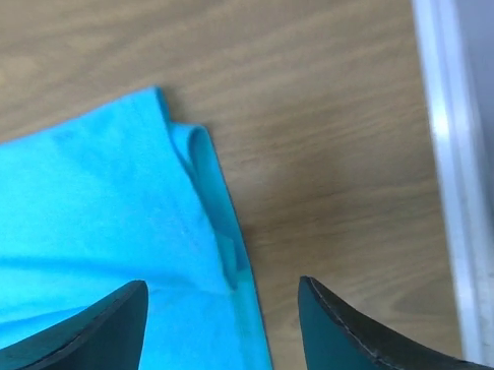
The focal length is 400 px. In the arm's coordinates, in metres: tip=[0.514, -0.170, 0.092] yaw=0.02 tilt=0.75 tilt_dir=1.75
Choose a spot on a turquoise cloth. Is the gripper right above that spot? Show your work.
Turquoise cloth: pixel (28, 228)
Going straight down, the gripper lands at: (241, 260)
Gap right in the image ≈ -0.110 m
Gap up in the image ≈ 0.017 m
Image right, in the arm's axes = (cos(yaw), sin(yaw)) = (cos(0.02), sin(0.02)) = (1.000, 0.020)
Image up, in the arm's axes = (-sin(yaw), cos(yaw)) = (-0.020, 1.000)
Move = gap right * image right + gap up * image up = -0.110 * (1.000, 0.020) + 0.017 * (-0.020, 1.000) = (-0.110, 0.015) m
New position = tip + move = (0.514, -0.170) + (-0.110, 0.015) = (0.404, -0.155) m
Distance to move = sqrt((-0.110)^2 + 0.015^2) = 0.111 m
Lined up (within 0.02 m)? 0.111 >= 0.02, so no
